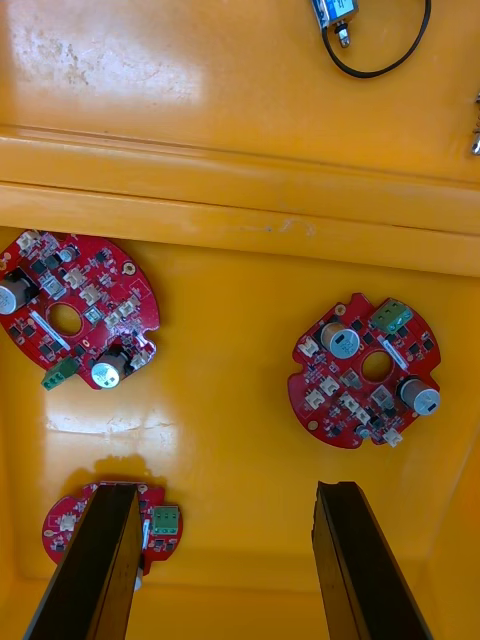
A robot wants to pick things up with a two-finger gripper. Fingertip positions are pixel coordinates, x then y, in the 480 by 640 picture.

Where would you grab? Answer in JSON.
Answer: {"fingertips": [[270, 381], [409, 295]]}

